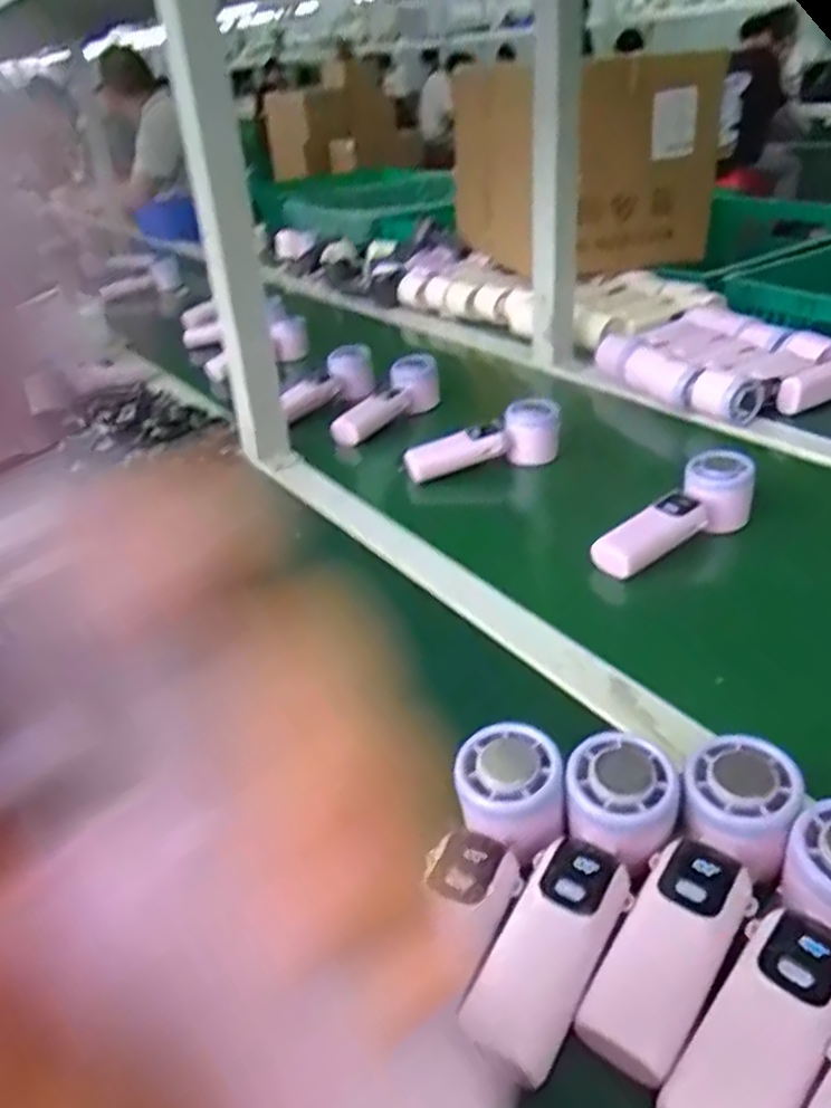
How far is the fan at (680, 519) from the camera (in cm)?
67.9
